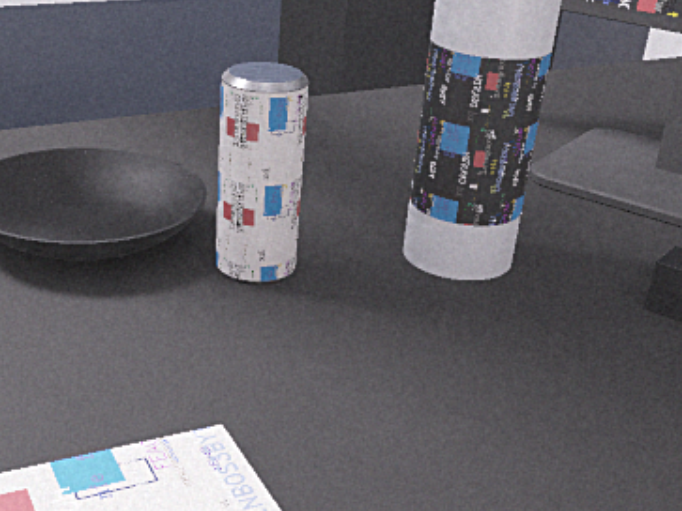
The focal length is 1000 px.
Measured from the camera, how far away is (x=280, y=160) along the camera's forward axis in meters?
0.613

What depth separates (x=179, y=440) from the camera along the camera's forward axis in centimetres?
47.4

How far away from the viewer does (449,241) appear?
2.205 feet

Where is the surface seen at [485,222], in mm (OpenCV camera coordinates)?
(94, -21, 665)

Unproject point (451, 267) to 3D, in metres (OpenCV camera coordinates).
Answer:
(0.074, 0.008, 0.679)

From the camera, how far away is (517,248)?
0.735 metres

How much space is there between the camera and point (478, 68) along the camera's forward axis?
62.2 cm

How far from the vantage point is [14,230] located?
0.681 m

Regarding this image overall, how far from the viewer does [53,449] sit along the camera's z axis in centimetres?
47.7

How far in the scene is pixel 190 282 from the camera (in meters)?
0.645
